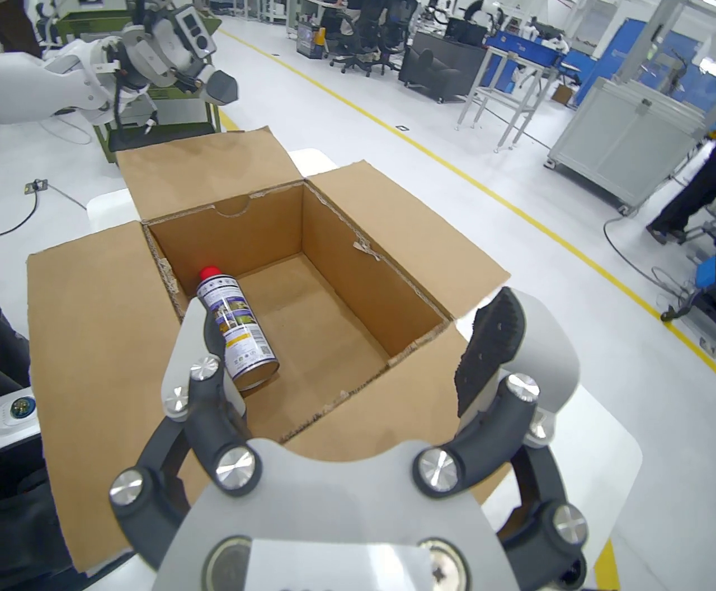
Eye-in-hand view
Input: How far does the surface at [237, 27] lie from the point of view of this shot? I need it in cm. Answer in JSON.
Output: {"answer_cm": 426.6}
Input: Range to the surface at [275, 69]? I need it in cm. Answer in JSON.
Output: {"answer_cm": 323.6}
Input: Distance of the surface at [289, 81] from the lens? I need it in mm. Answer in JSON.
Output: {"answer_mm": 2993}
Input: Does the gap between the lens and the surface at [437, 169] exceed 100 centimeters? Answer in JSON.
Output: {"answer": true}
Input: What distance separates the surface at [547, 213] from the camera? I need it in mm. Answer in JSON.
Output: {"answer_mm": 2122}
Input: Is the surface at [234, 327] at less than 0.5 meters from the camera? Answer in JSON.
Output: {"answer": true}
